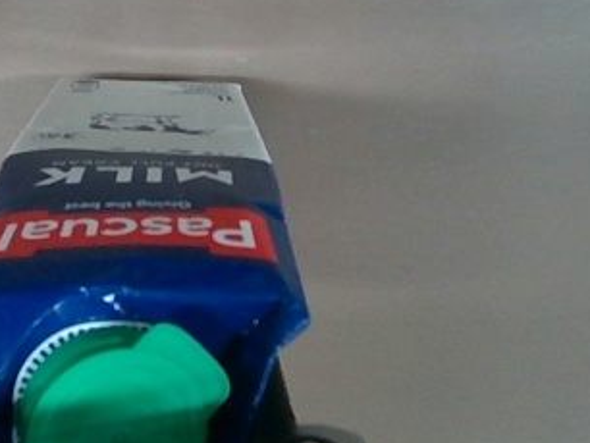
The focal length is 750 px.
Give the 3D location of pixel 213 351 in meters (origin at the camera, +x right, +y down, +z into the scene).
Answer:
(-0.014, 0.021, 0.127)

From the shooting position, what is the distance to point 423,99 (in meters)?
0.35

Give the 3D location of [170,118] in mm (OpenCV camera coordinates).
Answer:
(-38, -31, 222)

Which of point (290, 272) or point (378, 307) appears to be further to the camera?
point (378, 307)

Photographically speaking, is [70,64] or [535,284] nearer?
[70,64]

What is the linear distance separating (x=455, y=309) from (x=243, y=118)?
0.639ft

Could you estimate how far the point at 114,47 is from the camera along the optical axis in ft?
1.03

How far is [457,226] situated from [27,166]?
0.806 feet

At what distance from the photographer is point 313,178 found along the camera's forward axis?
1.153ft

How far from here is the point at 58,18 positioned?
30.5 centimetres

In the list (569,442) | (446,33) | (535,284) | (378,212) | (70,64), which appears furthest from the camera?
(569,442)

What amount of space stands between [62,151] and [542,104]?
0.813ft

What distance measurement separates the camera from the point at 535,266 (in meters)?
0.39

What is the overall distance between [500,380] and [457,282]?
0.199 ft

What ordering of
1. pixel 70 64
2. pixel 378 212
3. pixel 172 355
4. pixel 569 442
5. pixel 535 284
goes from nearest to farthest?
1. pixel 172 355
2. pixel 70 64
3. pixel 378 212
4. pixel 535 284
5. pixel 569 442

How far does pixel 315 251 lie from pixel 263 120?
69 millimetres

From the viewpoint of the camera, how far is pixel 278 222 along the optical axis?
157mm

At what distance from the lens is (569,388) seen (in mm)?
415

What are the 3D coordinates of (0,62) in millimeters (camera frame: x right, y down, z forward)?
(-128, -69, 307)

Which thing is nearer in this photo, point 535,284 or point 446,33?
point 446,33

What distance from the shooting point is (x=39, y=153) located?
181mm

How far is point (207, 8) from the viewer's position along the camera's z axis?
0.32 m

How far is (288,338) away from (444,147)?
0.24 m
